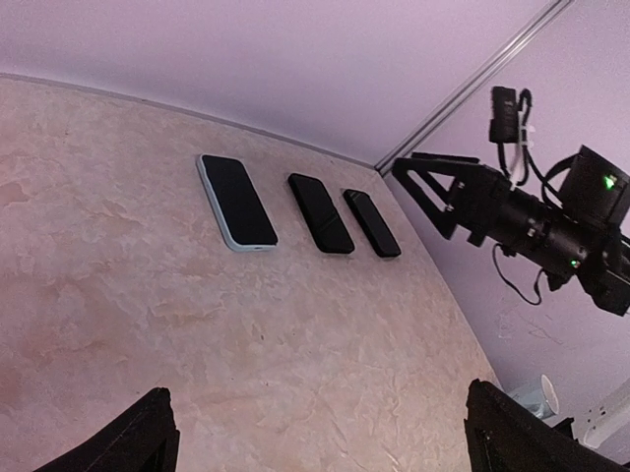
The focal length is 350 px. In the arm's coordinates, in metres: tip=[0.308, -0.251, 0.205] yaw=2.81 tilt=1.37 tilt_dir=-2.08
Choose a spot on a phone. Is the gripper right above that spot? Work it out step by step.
Phone: at (246, 226)
Where the gripper would land: (151, 466)
Offset right in the picture ≈ 0.037 m
Offset up in the picture ≈ 0.280 m
Picture right, in the arm's axes = (cos(yaw), sin(yaw)) = (cos(2.81), sin(2.81)) = (-0.946, 0.326)
Picture up, in the arm's axes = (-sin(yaw), cos(yaw)) = (-0.326, -0.946)
Move = offset right * picture right + offset up * picture up = 0.037 * (-0.946, 0.326) + 0.280 * (-0.326, -0.946) = (-0.126, -0.253) m
Target = tip + move = (0.308, -0.251) + (-0.126, -0.253) = (0.182, -0.504) m
Distance to move = sqrt((-0.126)^2 + (-0.253)^2) = 0.283 m
Lined up (within 0.02 m)? 0.283 >= 0.02, so no
